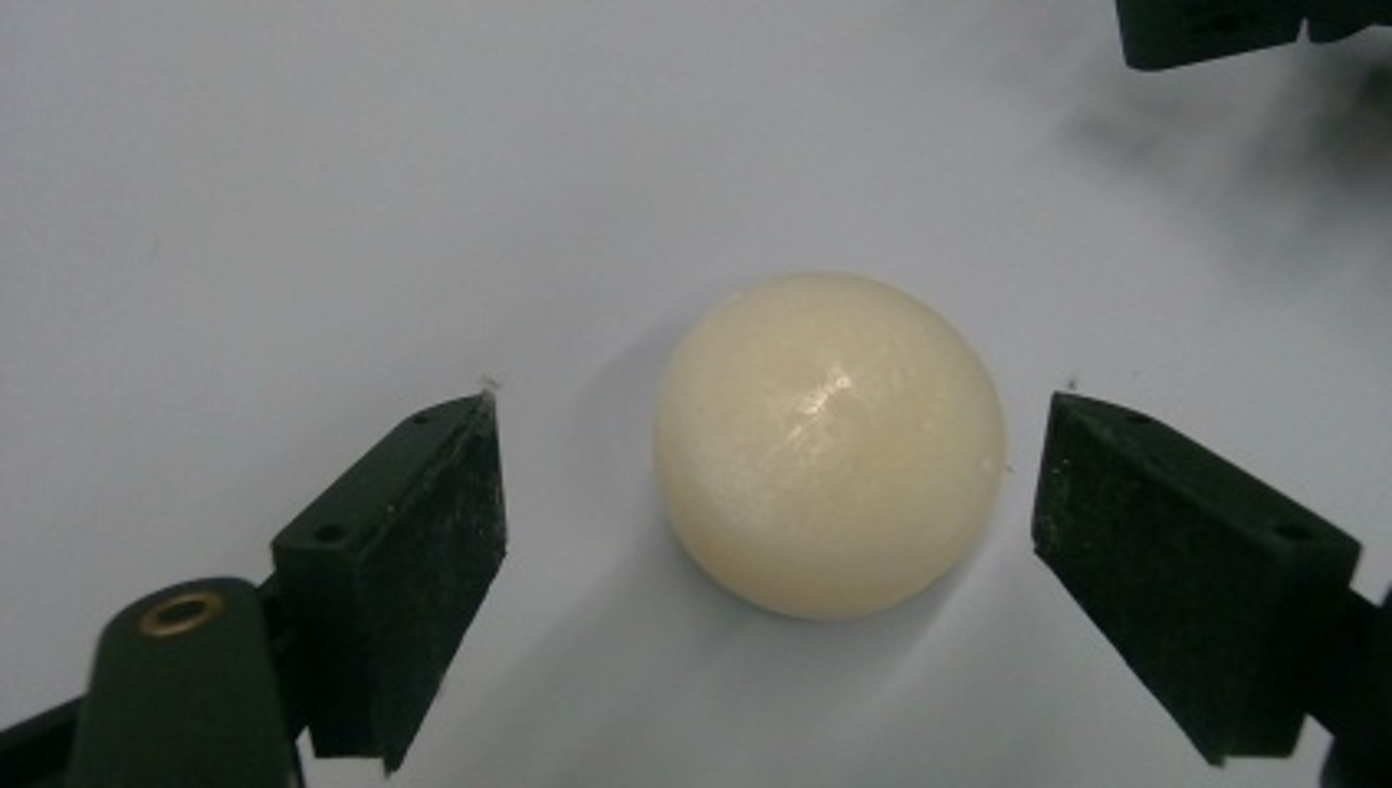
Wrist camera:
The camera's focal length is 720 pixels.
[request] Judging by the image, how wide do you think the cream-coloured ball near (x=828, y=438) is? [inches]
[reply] Roughly 2.5 in.
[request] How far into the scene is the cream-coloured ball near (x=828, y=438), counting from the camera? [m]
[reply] Close to 0.126 m.
